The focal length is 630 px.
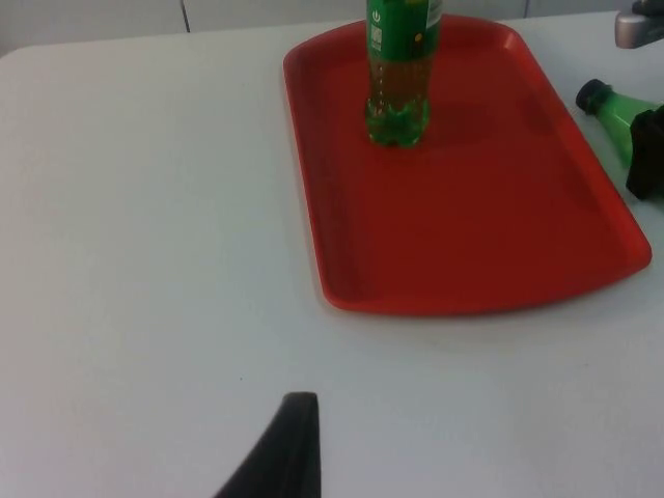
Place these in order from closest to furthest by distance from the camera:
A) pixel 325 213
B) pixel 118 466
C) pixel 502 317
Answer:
pixel 118 466
pixel 502 317
pixel 325 213

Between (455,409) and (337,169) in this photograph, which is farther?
(337,169)

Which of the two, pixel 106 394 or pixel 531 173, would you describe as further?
pixel 531 173

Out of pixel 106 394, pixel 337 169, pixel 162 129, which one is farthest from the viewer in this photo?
pixel 162 129

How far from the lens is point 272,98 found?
645 millimetres

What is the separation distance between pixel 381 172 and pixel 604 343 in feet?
0.764

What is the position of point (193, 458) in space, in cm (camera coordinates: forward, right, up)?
(40.5, -9.0, -12.5)

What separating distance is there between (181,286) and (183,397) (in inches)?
3.78

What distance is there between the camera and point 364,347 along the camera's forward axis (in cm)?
45.5

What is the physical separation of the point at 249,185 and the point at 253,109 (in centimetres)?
10.9

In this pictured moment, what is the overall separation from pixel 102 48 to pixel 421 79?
1.248 ft

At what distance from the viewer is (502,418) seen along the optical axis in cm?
41.8

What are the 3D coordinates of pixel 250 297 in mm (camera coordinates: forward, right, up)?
(485, -65, -28)

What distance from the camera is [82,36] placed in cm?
71.0

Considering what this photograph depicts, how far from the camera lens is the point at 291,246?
51.7 centimetres

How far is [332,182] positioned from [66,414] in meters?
0.280

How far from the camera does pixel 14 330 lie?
46.9cm

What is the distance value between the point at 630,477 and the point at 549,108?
35.8 centimetres

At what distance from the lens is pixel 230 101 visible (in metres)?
0.643

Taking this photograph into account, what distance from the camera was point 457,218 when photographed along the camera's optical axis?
1.739 feet

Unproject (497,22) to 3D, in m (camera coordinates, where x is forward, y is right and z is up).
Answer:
(0.741, 0.186, 0.276)

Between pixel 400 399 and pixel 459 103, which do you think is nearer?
pixel 400 399

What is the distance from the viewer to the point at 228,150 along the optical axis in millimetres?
594
